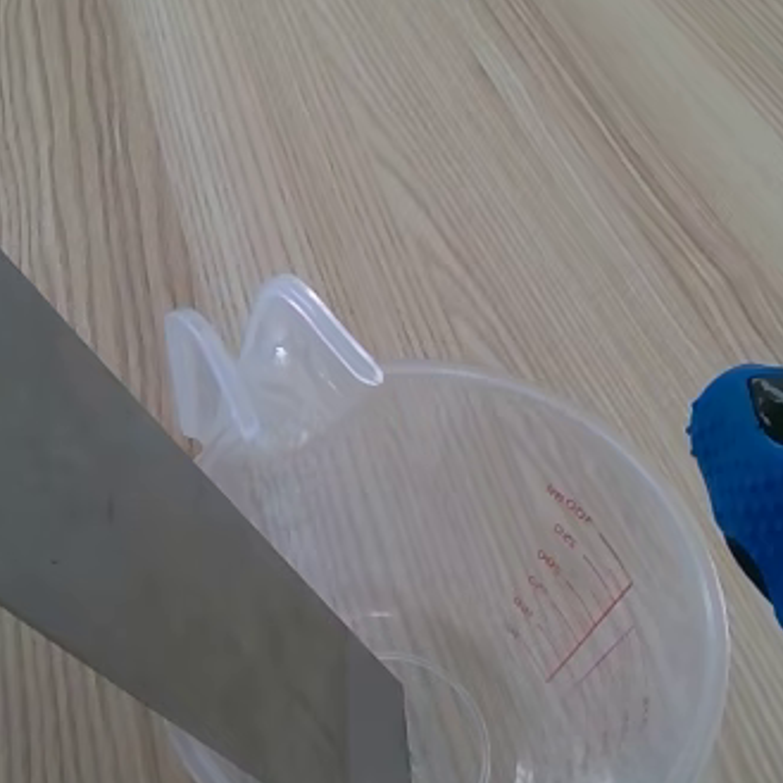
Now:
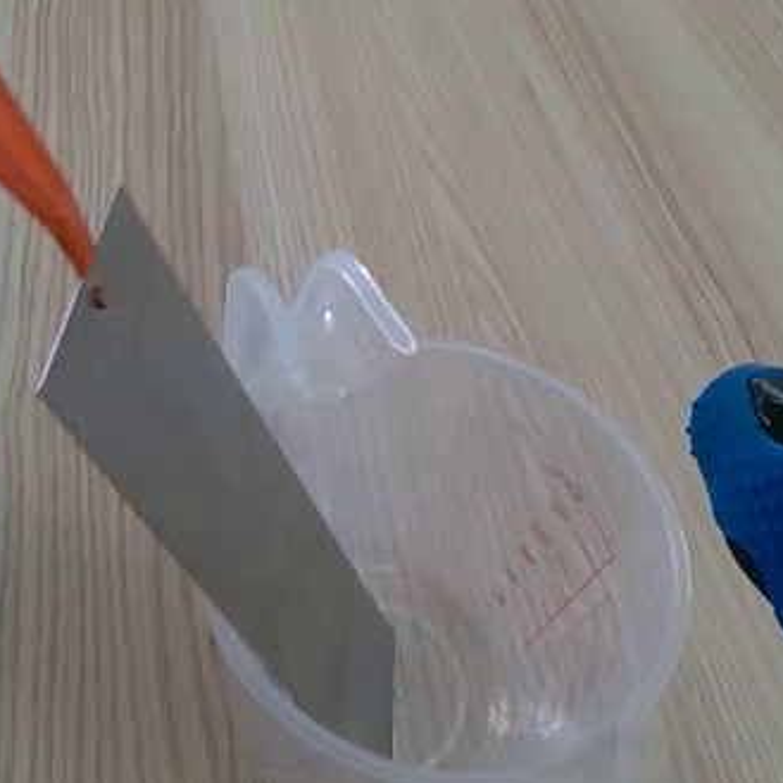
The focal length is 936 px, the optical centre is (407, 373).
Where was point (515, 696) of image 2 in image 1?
[543, 741]
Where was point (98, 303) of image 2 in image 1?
out of view
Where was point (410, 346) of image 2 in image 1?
[376, 376]
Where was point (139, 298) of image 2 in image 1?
[34, 376]
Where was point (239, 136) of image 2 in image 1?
[174, 156]
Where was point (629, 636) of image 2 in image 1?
[665, 679]
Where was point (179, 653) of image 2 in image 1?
[168, 738]
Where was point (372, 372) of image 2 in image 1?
[337, 409]
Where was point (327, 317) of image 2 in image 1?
[279, 354]
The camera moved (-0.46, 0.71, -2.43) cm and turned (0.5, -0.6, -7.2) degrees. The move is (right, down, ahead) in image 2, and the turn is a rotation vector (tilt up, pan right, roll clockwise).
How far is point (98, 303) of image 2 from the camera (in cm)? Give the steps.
Match in image 1: out of view, so can't triangulate
Depth by eye ~ 13.2 cm
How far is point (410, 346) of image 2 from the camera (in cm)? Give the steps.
Match in image 1: (376, 376)
Lens distortion: small
With the camera's turn undone = (376, 376) rotated by (-0.5, 0.6, 7.2) degrees = (385, 381)
Shift in y = 381 - 346 = 35 px
Pixels from centre = 381 - 373 = 8 px
Depth = (focal length * move down - pixels from centre * move ahead) / shift = (936 * 0.71 - 8 * (-2.43)) / 35 = (664.56 - (-19.44)) / 35 = 684 / 35 = 19.5 cm
